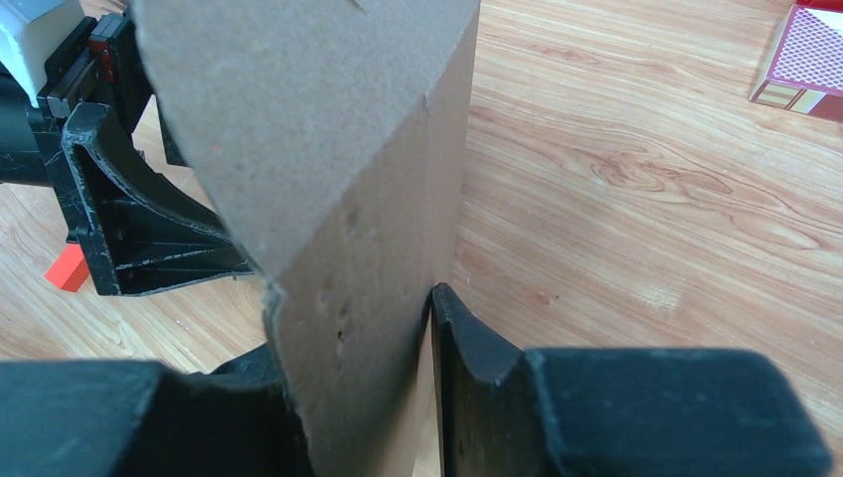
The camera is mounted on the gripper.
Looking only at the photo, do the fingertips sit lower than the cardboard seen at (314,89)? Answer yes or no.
Yes.
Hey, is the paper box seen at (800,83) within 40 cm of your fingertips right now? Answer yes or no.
Yes.
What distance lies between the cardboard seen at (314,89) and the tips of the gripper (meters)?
0.093 m.
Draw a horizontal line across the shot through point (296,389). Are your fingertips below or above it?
Above.
